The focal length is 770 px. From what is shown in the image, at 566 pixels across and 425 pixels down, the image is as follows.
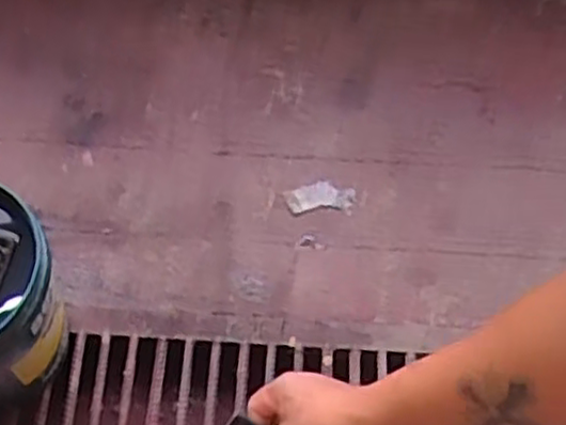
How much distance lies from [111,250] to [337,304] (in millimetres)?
461

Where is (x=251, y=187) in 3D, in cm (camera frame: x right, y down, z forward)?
(-6.7, -5.1, 162.9)

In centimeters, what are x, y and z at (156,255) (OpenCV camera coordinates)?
(-25.1, 8.6, 151.6)

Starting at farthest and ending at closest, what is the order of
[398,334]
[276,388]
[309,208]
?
1. [309,208]
2. [398,334]
3. [276,388]

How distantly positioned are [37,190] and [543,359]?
1.344m

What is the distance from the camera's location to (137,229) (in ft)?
5.131

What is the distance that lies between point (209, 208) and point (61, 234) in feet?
0.997

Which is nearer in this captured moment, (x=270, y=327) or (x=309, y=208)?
(x=270, y=327)

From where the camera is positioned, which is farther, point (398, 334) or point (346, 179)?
point (346, 179)

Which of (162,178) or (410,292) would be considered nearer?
(410,292)

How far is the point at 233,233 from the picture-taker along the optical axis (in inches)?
60.79

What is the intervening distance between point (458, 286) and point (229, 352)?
44.8 cm

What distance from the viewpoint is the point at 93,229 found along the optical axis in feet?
5.082

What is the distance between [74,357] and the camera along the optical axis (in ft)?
4.606

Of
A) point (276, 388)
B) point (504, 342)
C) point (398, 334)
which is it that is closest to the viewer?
point (504, 342)

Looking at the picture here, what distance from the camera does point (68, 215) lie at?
1.579m

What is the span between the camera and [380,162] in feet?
5.489

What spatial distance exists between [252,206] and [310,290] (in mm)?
236

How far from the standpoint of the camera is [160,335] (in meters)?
1.423

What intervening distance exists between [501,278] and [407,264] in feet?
0.580

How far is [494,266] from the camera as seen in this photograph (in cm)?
148.6

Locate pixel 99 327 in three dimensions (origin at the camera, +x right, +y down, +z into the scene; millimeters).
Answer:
(-347, 217, 1434)

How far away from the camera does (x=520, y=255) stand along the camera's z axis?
1.499 meters
